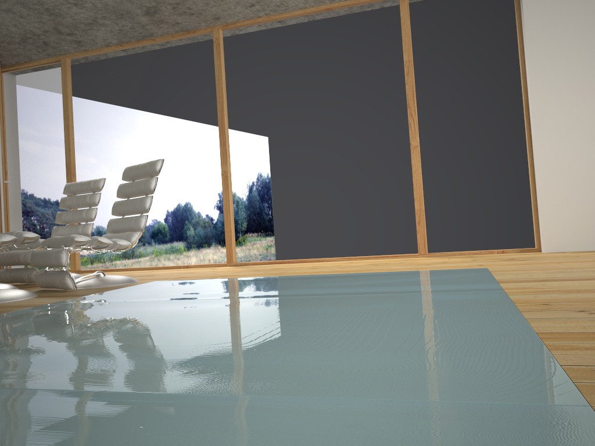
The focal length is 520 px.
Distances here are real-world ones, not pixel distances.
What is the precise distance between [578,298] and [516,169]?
8.91ft

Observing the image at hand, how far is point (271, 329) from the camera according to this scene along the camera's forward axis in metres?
1.72

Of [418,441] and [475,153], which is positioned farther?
[475,153]

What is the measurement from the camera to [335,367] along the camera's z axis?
120 centimetres

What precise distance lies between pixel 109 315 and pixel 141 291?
100cm

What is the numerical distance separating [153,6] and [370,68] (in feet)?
6.81

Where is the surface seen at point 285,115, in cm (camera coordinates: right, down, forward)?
(-12, -90, 504)

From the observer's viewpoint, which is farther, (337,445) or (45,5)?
(45,5)

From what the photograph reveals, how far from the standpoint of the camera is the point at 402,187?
4.71m

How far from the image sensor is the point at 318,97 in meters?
4.95

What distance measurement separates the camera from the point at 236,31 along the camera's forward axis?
5.21 m

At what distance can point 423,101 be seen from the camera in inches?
184

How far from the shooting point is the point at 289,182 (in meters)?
5.02

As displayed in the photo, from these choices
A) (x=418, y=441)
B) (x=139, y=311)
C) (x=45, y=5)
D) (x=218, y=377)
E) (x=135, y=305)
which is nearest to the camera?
(x=418, y=441)

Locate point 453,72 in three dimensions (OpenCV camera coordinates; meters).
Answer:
(1.39, -1.20, 4.60)

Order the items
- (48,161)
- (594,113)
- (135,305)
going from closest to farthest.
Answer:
(135,305) < (594,113) < (48,161)

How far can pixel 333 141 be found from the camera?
4.90 m

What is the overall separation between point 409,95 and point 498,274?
2.29m

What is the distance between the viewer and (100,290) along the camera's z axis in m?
3.50

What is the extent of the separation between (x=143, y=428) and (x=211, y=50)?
4.86m

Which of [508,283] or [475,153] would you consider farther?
[475,153]

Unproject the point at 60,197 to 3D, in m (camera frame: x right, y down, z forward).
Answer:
(-9.44, -0.39, 20.47)

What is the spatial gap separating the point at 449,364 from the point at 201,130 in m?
4.49
